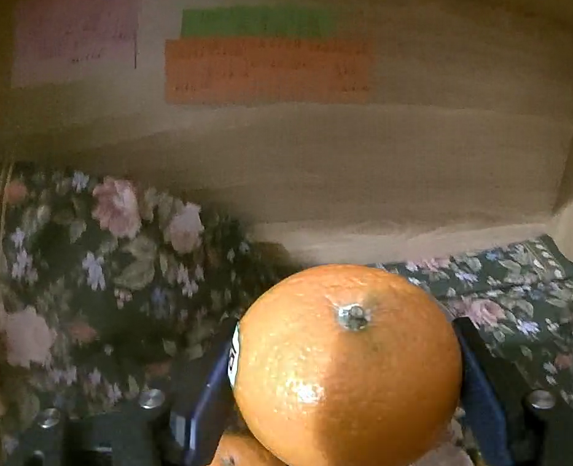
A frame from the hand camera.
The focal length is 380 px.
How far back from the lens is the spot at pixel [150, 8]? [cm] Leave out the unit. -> 28.7
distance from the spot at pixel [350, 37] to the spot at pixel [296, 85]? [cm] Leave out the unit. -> 7.1
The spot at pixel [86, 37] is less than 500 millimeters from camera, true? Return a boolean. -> true
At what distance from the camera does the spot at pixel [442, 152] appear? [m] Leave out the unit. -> 0.400
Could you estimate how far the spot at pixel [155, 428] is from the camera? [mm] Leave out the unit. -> 70
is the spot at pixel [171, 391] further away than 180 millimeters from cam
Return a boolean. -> false
